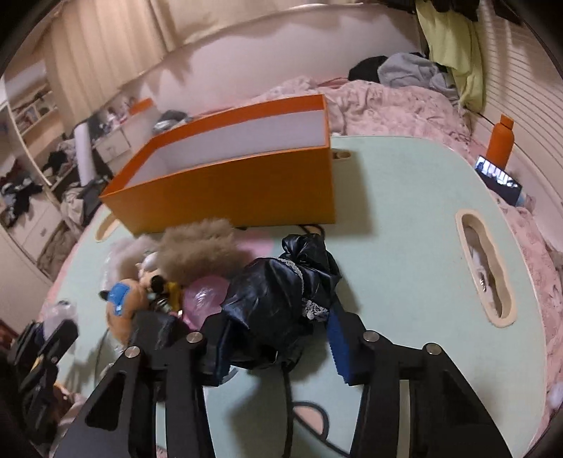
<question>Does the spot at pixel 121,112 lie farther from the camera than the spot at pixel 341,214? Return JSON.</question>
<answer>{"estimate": true}</answer>
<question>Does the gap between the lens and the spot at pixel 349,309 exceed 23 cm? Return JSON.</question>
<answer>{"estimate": false}</answer>
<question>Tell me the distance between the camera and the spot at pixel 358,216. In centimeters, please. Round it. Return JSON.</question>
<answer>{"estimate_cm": 17}</answer>
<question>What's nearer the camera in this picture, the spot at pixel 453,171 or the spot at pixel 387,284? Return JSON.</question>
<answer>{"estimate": "spot at pixel 387,284"}</answer>
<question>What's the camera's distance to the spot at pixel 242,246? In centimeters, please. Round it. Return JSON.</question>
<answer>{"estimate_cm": 18}</answer>
